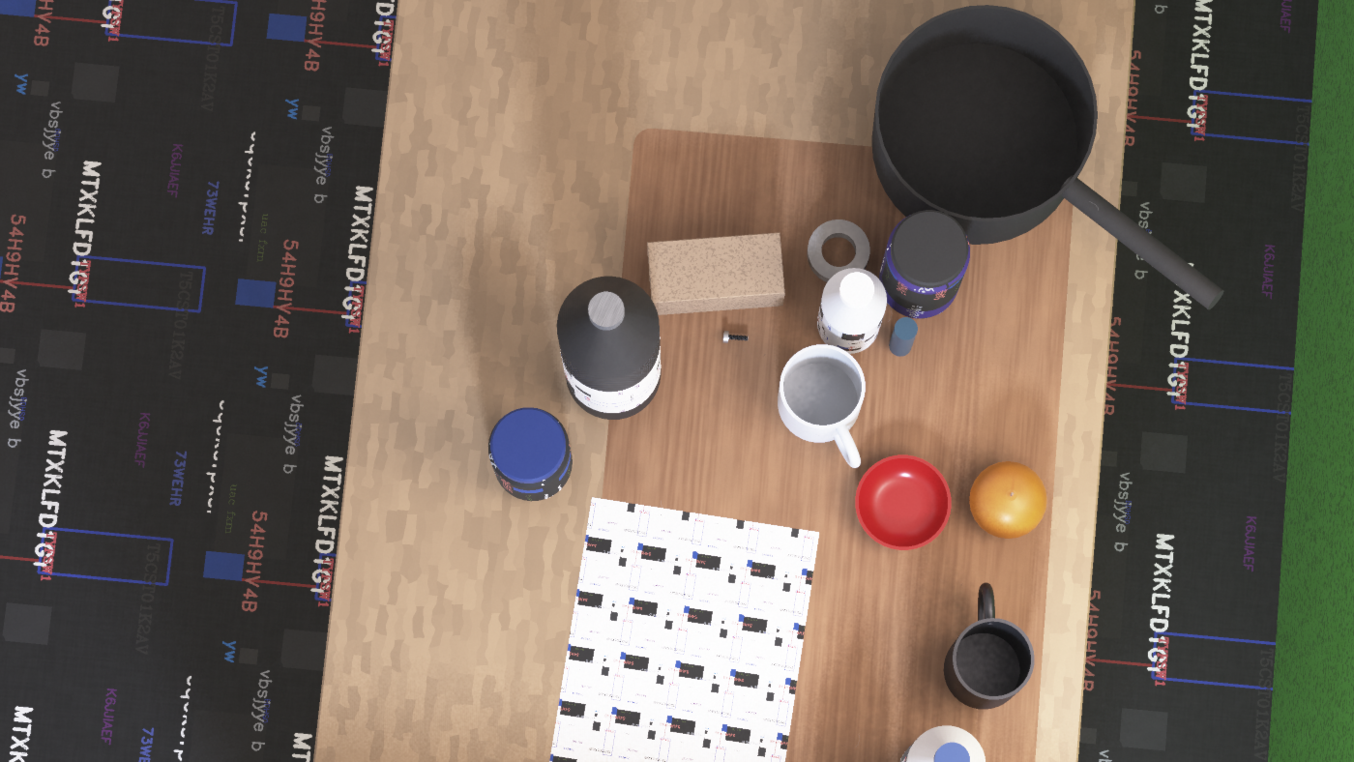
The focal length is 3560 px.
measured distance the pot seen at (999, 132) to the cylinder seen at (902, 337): 0.24 meters
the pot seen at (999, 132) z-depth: 3.31 meters
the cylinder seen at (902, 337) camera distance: 3.19 meters
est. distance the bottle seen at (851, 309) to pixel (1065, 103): 0.33 meters
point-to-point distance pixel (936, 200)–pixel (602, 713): 0.57 meters
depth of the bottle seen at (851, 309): 3.14 meters
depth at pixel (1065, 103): 3.31 meters
